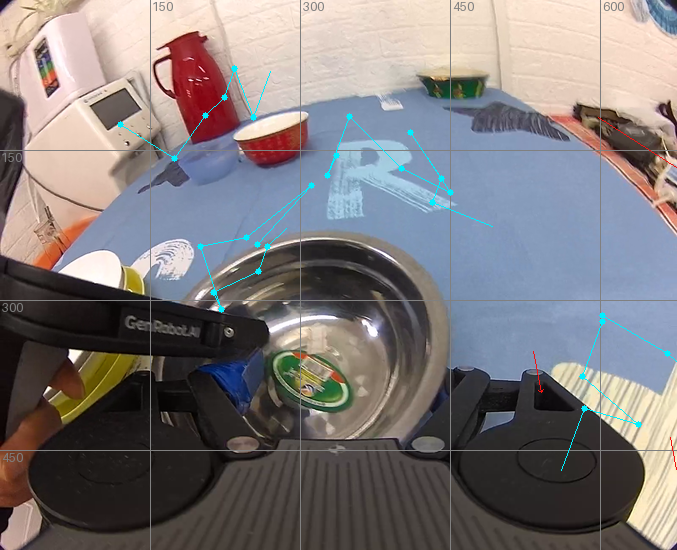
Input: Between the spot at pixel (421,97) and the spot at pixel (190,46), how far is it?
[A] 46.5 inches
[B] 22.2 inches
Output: [B]
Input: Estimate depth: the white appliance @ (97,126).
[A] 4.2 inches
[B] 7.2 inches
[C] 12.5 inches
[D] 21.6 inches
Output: [D]
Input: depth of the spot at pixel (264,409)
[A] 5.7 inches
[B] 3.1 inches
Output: [A]
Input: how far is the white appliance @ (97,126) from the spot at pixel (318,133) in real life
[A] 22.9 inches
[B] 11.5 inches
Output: [A]
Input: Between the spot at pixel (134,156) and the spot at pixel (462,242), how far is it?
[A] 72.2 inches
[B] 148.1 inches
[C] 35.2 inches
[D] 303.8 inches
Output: [C]
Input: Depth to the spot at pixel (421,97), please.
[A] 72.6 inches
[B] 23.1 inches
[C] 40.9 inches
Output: [B]
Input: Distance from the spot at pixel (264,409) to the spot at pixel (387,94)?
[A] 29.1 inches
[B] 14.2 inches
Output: [A]
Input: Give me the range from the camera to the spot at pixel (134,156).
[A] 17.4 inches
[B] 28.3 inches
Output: [B]
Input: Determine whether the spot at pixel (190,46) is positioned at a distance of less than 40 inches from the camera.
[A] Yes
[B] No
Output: [A]
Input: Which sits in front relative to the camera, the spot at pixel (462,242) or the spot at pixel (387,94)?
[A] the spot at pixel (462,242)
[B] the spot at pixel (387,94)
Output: [A]
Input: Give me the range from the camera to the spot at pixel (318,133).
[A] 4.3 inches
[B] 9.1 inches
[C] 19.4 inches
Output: [C]
